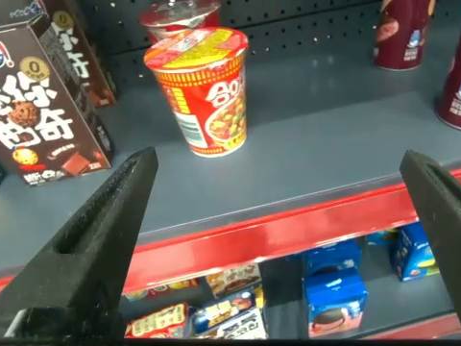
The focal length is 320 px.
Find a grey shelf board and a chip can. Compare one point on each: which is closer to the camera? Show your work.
Grey shelf board: at (341, 113), depth ≈ 37.2 cm
Chip can: at (195, 61), depth ≈ 26.5 cm
Compare the depths: 26.5 < 37.2
Closer to the camera: chip can
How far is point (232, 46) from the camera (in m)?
0.279
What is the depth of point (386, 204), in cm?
28.4
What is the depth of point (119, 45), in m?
0.434
